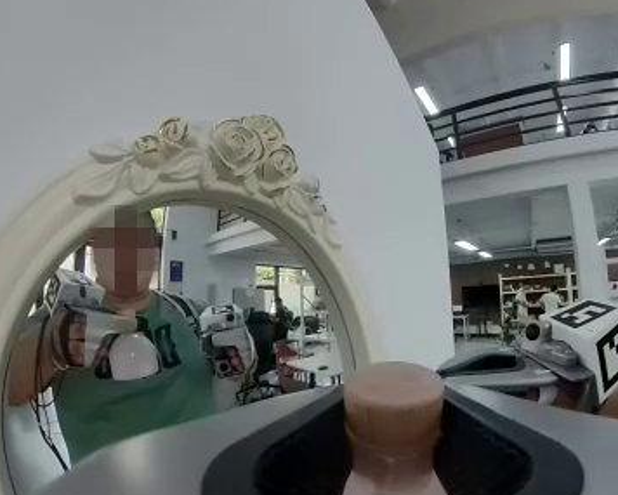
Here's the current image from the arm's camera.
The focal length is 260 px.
**Guess how far the surface at (523, 164) is from the lens. No need to be exact.**
roughly 7 ft

**Give me the depth of the surface at (471, 179). No need to be exact.**
roughly 8 ft

**What depth does the camera see the surface at (596, 190) at? No need to be exact.**
roughly 6 ft

**depth of the surface at (604, 58)
No need to be exact.**
roughly 6 ft

**Estimate, in the real 3D scene, the distance from the surface at (523, 164) to the surface at (289, 447). No need to be exact.**
roughly 10 ft

**I want the one farther from the camera, the surface at (289, 447) or the surface at (603, 395).**
the surface at (603, 395)

